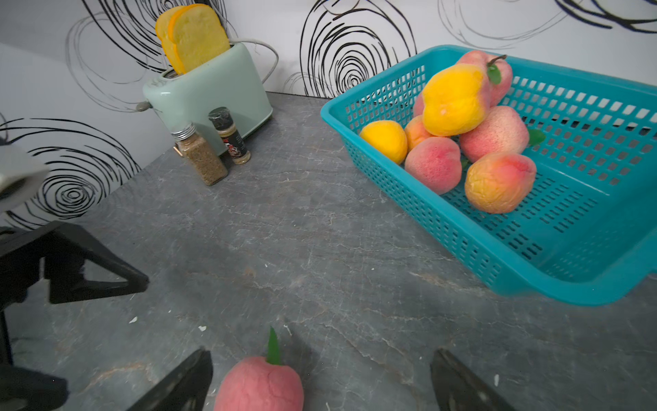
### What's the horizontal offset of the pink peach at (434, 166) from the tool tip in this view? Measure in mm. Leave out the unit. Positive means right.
+138

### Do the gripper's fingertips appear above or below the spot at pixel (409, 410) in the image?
above

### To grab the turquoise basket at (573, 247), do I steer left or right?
right

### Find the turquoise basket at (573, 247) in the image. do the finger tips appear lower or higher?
lower

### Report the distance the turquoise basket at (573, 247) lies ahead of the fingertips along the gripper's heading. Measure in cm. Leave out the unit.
14.4

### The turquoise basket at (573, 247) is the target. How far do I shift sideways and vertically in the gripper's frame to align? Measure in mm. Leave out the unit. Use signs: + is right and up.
(+274, -63)

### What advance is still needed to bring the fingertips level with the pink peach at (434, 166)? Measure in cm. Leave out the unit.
21.1

